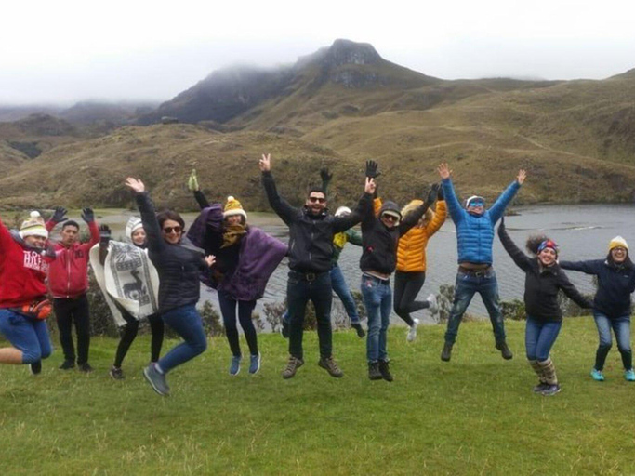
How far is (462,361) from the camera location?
10.0 metres

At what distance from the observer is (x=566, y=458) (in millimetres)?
5720

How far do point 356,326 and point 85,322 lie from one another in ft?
15.0

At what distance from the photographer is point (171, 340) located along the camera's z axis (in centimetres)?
1277

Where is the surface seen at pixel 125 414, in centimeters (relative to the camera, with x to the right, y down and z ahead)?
(-236, 216, 696)

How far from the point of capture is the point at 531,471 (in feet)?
18.0

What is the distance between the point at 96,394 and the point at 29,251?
2.15 m

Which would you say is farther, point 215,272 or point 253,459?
point 215,272

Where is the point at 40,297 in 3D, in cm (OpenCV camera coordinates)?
(-345, 74, 707)

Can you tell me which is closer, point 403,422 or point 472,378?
point 403,422

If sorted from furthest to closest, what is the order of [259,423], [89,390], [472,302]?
[472,302]
[89,390]
[259,423]

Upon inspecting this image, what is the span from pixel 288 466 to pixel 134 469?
4.82 ft

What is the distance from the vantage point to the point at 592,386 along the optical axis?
27.4ft

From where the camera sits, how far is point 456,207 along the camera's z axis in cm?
854

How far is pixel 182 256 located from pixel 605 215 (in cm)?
7837

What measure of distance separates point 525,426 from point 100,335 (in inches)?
412

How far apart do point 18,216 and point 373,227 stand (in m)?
20.6

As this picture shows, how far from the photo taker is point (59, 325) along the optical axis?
8.76 m

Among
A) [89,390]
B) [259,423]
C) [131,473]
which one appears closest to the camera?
[131,473]

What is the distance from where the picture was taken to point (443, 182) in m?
8.45

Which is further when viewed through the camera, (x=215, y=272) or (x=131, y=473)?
(x=215, y=272)

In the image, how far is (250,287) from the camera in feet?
25.1

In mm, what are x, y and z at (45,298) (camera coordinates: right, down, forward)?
(-3461, 774, 7210)
